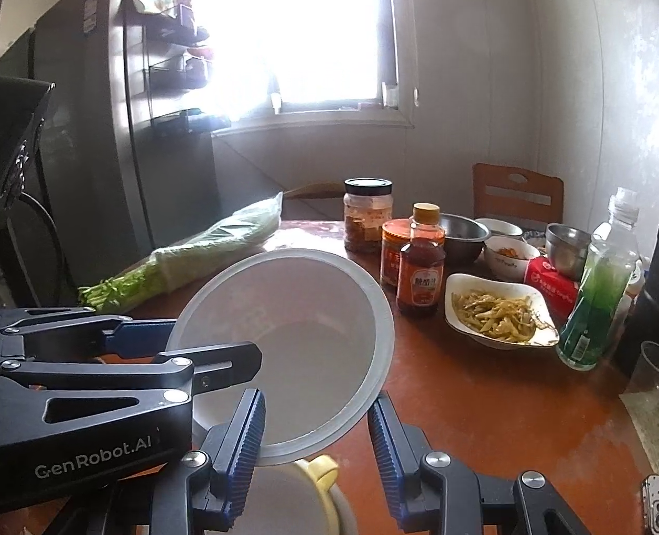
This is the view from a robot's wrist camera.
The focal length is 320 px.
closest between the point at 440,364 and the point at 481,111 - The point at 440,364.
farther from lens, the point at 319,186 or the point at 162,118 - The point at 319,186.
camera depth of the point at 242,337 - 17 cm.
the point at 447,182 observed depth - 138 cm.
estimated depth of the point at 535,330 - 37 cm.
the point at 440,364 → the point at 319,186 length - 121 cm.
